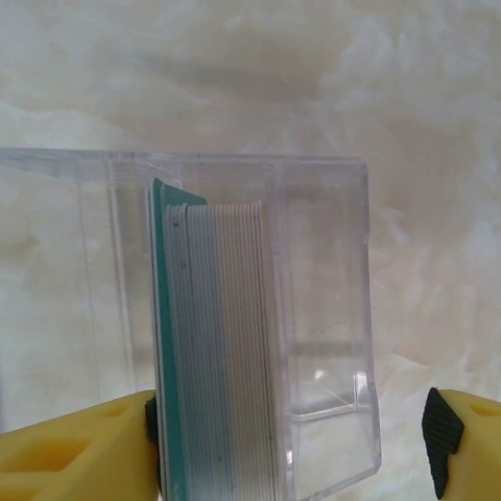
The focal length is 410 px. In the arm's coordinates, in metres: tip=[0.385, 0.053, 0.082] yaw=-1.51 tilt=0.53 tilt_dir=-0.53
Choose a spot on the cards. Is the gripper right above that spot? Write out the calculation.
Cards: pixel (219, 346)
Going straight down, the gripper lands at: (241, 340)
Gap right in the image ≈ -0.018 m
Gap up in the image ≈ 0.016 m
Image right, in the arm's axes = (cos(yaw), sin(yaw)) = (cos(-1.51), sin(-1.51)) = (0.061, -0.998)
Image up, in the arm's axes = (-sin(yaw), cos(yaw)) = (0.998, 0.061)
Move = gap right · image right + gap up · image up = -0.018 · (0.061, -0.998) + 0.016 · (0.998, 0.061) = (0.015, 0.019) m
Goal = tip + move = (0.385, 0.053) + (0.015, 0.019) = (0.400, 0.072) m
Distance to move = √(0.015² + 0.019²) = 0.024 m
Lined up (within 0.02 m)? 0.024 ≥ 0.02, so no
